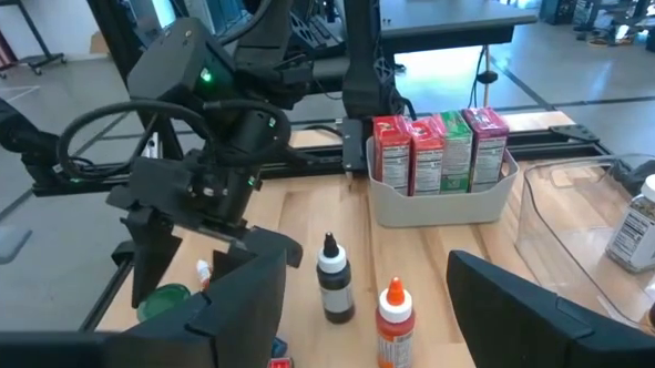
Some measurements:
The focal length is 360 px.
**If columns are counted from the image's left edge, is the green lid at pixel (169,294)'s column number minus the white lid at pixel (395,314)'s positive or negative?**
Negative

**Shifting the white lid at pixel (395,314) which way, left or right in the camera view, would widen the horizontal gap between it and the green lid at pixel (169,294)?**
Right

